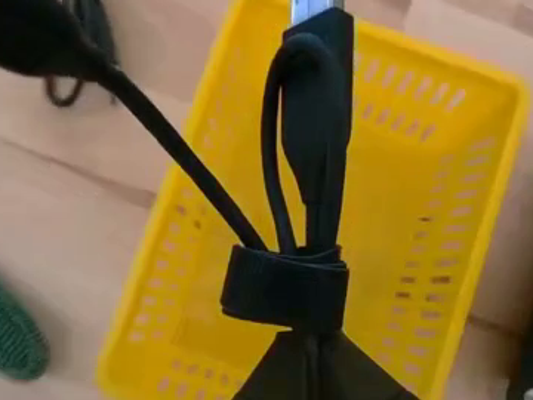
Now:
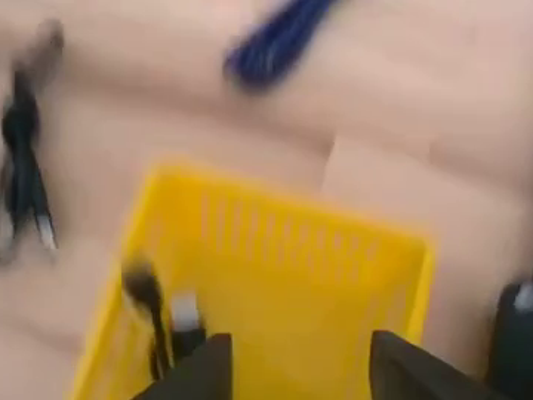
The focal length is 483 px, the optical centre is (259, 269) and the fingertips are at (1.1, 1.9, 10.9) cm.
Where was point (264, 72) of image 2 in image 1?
out of view
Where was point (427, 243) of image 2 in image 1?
[521, 91]
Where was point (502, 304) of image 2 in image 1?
out of view
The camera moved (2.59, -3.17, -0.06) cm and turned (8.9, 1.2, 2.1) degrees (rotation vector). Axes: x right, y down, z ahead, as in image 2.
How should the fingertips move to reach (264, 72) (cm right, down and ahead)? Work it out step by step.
Same point in image 1: out of view, so can't triangulate
Estimated depth ≈ 25.3 cm
Right of the camera = (x − centre x) × depth ÷ focal length = (264 − 259) × 25.3 ÷ 483 = 0.3 cm
Down from the camera = (y − centre y) × depth ÷ focal length = (72 − 269) × 25.3 ÷ 483 = -10.3 cm
From the fingertips = (right, down, depth) − fingertips = (0.3, -10.3, 25.3) − (1.1, 1.9, 10.9) = (-0.8, -12.2, 14.4) cm
If I closed now, would that point be between the fingertips? no
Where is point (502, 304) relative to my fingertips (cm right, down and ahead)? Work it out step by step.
Same point in image 1: out of view, so can't triangulate
Estimated depth ≈ 21.7 cm
Right of the camera = (x − centre x) × depth ÷ focal length = (502 − 259) × 21.7 ÷ 483 = 10.9 cm
Down from the camera = (y − centre y) × depth ÷ focal length = (304 − 269) × 21.7 ÷ 483 = 1.6 cm
From the fingertips = (right, down, depth) − fingertips = (10.9, 1.6, 21.7) − (1.1, 1.9, 10.9) = (9.8, -0.3, 10.8) cm
If I closed now, would that point be between the fingertips? no
